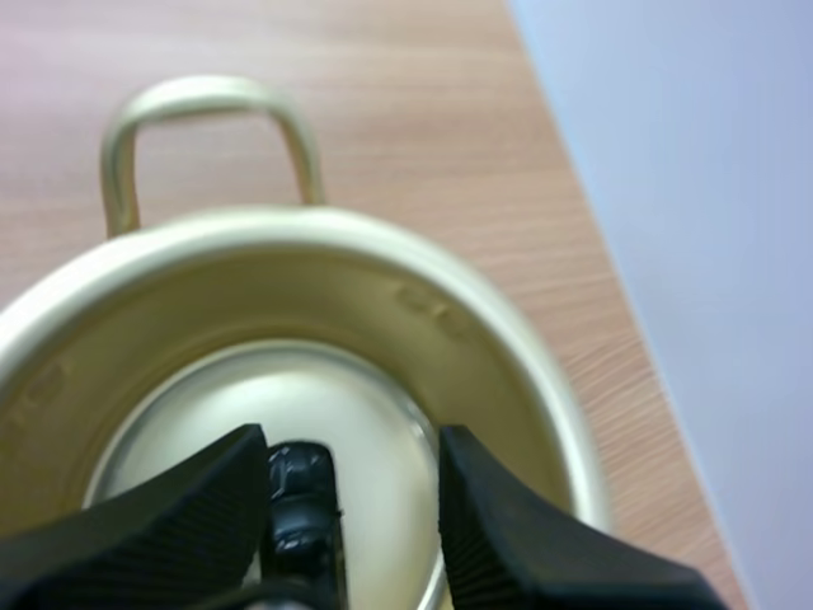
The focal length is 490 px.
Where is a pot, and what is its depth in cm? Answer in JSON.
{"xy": [314, 320], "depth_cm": 17.6}
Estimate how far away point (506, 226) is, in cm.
24.9
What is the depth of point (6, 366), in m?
0.104
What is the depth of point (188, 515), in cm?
8.8
